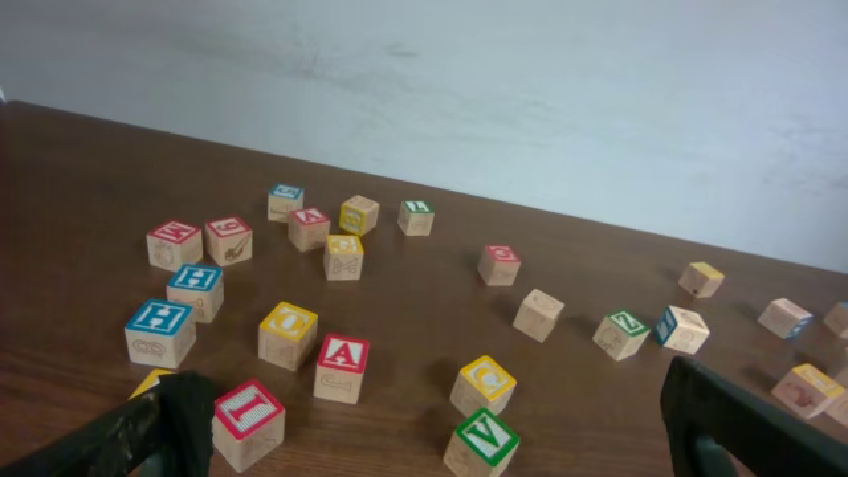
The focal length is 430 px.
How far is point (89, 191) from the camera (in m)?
0.437
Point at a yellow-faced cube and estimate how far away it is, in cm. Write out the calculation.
Location: (484, 386)
Endpoints: (462, 411), (501, 368)
Size in pixels = √((501 - 462)² + (411 - 368)²) = 58 px
Real size ≈ 4.0 cm
Depth = focal length · real size / size in pixels = 430 · 4.0 / 58 = 29.7 cm
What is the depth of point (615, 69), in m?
0.546
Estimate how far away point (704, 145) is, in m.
0.591
